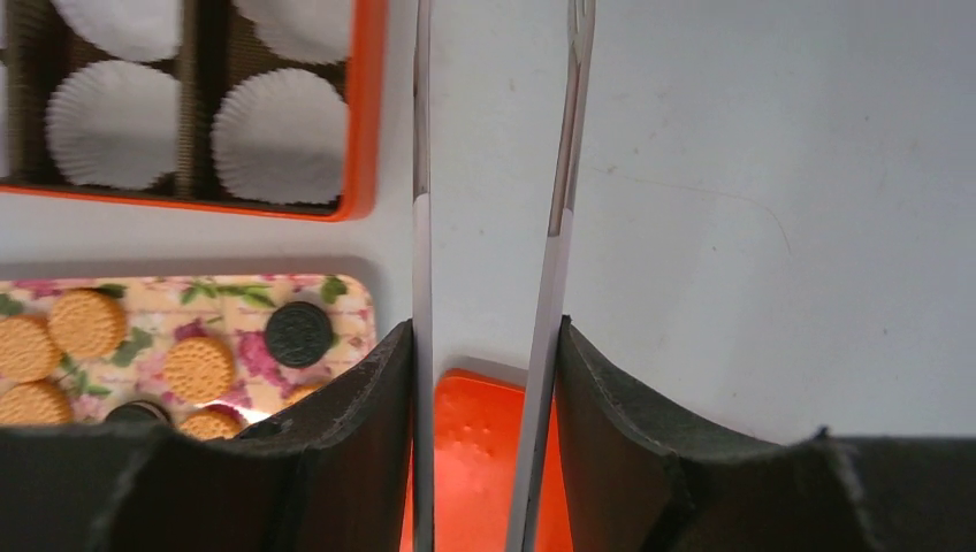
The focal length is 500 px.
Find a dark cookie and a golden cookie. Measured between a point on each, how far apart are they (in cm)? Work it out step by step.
Dark cookie: pixel (299, 327), depth ~ 34.3 cm
Golden cookie: pixel (29, 350), depth ~ 34.9 cm
Difference in the image plane ~ 19.6 cm
Depth difference = 34.9 - 34.3 = 0.6 cm
Straight-line distance = sqrt(difference in the image plane**2 + depth difference**2) = sqrt(19.6**2 + 0.6**2) = 19.6 cm
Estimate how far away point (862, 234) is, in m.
0.344
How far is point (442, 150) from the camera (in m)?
0.340
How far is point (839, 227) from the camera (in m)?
0.344
